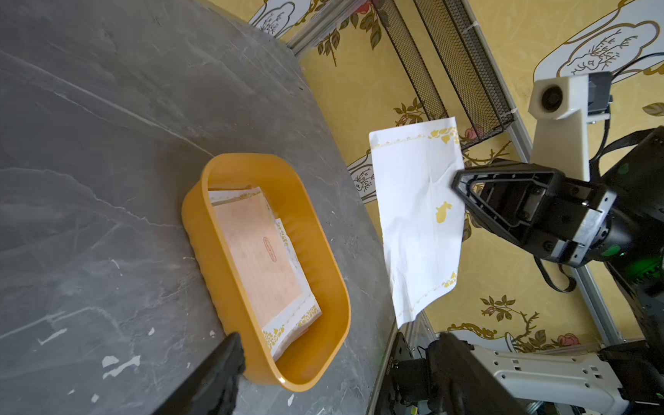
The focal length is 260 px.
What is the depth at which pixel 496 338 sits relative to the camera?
2.355ft

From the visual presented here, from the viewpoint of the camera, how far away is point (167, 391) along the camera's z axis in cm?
21.6

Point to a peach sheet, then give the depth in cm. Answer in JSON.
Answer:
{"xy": [261, 257], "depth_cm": 32.4}

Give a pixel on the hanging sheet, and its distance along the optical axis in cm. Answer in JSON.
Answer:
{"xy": [416, 217], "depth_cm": 19.4}

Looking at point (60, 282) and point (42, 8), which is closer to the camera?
point (60, 282)

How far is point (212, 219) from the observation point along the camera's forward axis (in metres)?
0.23

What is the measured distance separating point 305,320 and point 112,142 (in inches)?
11.16

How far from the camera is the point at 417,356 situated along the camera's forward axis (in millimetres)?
621

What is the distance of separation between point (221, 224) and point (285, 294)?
114 millimetres

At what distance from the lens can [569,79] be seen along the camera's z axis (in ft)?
0.59

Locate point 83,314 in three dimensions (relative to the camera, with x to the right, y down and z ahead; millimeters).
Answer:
(-181, 73, 192)

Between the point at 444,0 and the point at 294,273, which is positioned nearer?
the point at 294,273

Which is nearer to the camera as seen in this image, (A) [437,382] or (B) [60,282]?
(B) [60,282]

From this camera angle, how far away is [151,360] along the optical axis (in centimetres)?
21.5

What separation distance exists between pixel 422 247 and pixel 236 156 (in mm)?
213

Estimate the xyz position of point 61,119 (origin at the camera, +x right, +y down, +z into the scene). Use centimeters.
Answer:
(-23.3, -7.2, 22.4)

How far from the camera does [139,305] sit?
0.22 m

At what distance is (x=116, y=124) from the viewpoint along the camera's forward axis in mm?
259

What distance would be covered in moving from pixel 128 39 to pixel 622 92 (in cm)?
86.8
